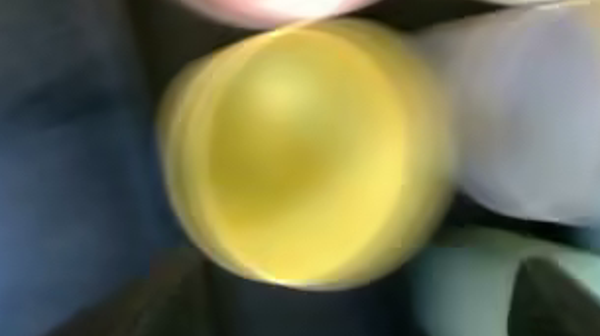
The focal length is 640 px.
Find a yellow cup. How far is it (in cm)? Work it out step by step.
Location: (305, 134)
Endpoints: (288, 28), (327, 288)
Span in the image = √((327 - 288)² + (288 - 28)²) = 263 px
Physical span ≈ 8.1 cm
Distance = focal length × physical span / span in the image = 640 × 8.1 / 263 = 19.7 cm
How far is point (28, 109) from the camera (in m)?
0.24
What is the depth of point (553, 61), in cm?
23.7
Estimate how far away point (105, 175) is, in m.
0.25
